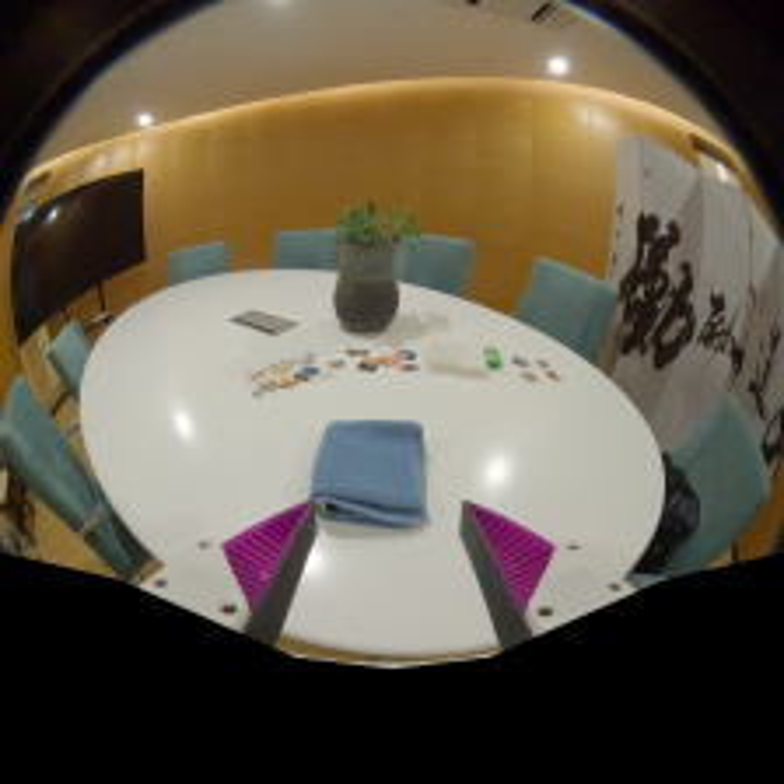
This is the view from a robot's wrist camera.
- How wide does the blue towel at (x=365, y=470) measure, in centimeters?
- That'd be about 16.3cm.
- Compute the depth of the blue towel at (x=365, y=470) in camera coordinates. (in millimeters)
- Roughly 453mm from the viewpoint.
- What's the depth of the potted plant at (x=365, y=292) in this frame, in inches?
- Close to 33.0in.
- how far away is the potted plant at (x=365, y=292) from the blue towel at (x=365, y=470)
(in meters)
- My estimate is 0.556m.
